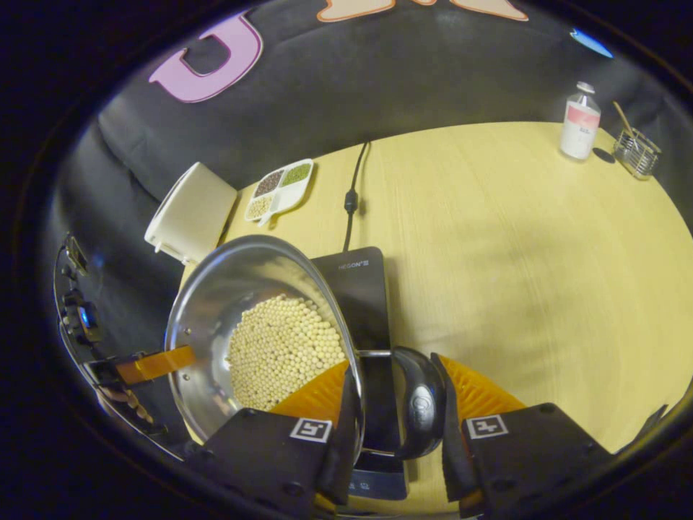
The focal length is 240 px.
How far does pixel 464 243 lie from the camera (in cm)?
25.5

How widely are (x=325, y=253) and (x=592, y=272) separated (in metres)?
0.363

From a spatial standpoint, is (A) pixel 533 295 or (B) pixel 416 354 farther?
(A) pixel 533 295

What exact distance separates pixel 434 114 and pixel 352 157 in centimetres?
20.2

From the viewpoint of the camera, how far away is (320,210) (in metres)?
0.379

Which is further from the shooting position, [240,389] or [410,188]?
[410,188]

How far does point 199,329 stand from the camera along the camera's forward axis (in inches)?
9.24

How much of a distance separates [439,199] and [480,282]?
5.90 inches

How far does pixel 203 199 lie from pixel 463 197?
1.593 ft

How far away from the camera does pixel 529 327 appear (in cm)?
17.5

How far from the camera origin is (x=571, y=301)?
0.529ft

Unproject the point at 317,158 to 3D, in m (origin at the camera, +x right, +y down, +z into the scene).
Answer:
(-0.075, -0.260, 0.484)

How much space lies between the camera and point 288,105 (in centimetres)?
35.2

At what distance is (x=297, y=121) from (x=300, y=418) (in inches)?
20.10

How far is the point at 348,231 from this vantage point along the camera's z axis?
0.974ft

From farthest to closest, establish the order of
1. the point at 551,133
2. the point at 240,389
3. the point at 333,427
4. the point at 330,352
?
the point at 551,133, the point at 240,389, the point at 330,352, the point at 333,427

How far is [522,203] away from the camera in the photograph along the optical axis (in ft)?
0.799

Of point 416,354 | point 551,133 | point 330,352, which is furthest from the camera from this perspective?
point 551,133

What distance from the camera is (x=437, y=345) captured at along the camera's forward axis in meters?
0.213

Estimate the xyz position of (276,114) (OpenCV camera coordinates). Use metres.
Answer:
(-0.161, -0.331, 0.372)

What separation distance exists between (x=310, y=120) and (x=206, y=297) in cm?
40.2

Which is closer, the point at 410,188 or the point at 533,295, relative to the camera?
the point at 533,295

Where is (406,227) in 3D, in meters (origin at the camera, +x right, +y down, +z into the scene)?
(0.080, -0.049, 0.300)
